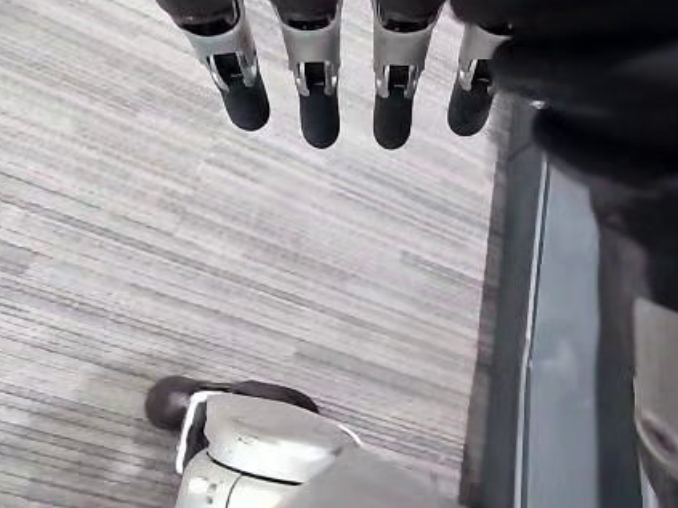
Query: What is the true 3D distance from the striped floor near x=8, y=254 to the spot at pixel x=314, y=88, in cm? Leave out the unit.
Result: 51.1
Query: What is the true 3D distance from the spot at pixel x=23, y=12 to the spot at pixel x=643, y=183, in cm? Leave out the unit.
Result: 78.8
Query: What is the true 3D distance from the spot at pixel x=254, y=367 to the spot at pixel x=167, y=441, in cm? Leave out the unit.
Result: 11.6
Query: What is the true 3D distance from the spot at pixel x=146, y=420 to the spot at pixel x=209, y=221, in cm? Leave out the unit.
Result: 24.1
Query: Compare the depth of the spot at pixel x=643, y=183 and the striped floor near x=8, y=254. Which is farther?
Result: striped floor near x=8, y=254
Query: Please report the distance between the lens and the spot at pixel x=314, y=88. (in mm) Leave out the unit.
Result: 168
